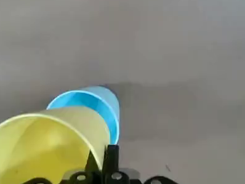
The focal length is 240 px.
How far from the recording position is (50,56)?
0.314 m

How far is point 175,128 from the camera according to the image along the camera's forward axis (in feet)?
1.027

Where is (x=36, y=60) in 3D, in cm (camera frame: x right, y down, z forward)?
(-11.6, -4.3, 31.8)

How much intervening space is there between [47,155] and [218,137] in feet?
0.700

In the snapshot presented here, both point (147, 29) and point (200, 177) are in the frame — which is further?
point (200, 177)

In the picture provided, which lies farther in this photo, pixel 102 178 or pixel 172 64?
pixel 172 64

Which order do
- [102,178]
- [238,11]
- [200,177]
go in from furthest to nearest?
[200,177]
[238,11]
[102,178]

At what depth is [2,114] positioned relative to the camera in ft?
1.119

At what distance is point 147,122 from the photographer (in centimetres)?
31.6

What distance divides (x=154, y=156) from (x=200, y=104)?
92 mm

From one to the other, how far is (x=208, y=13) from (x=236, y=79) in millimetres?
87

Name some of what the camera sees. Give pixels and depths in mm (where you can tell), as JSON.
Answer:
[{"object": "yellow cup", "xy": [38, 149], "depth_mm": 191}, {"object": "blue cup", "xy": [94, 104]}]

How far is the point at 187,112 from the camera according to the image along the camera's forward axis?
307mm

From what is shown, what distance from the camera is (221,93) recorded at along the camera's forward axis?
11.67 inches

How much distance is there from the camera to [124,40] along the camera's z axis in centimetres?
29.8

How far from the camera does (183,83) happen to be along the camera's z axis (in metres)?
0.300

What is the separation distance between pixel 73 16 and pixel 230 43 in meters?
0.198

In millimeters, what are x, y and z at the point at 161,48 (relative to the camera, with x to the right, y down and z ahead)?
(49, -55, 294)
